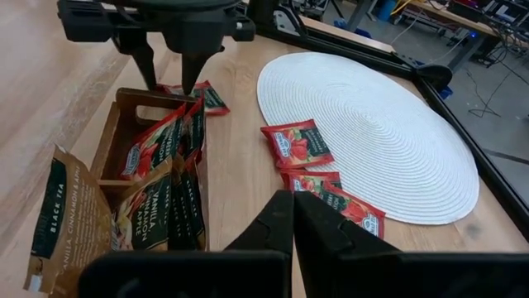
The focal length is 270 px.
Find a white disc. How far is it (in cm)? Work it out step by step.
Pixel: (405, 165)
Edge pixels: (262, 71), (476, 200)
Size in the image = sqrt((476 - 262)**2 + (200 - 71)**2) = 250 px
Real size ~ 35.5 cm
Depth = focal length * real size / size in the image = 270 * 35.5 / 250 = 38.3 cm
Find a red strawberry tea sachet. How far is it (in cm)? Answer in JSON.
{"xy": [302, 180], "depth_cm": 28.3}
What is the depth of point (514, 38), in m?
2.14
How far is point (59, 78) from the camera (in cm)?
28.6
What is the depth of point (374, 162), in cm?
34.9
